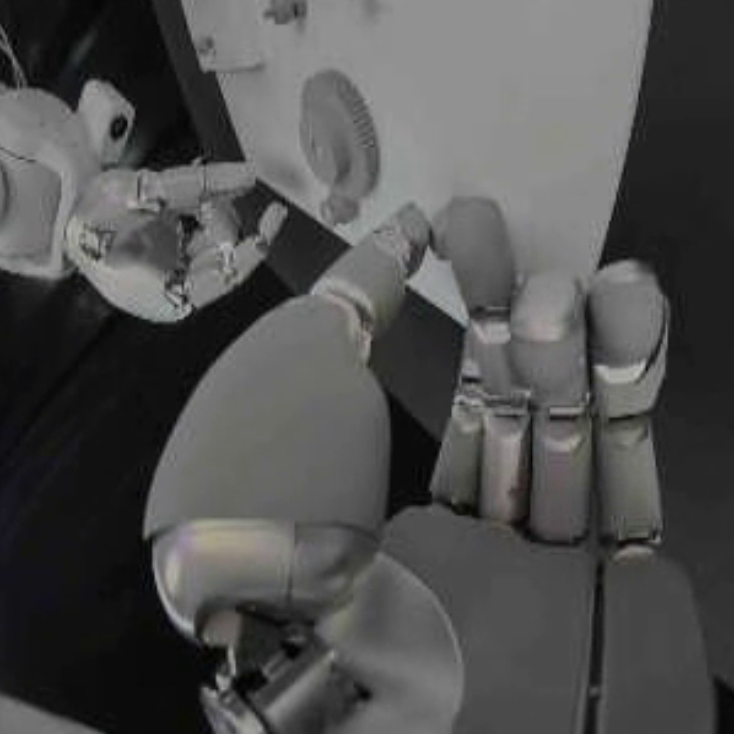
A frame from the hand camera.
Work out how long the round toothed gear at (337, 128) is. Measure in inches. Approx. 3.0 inches
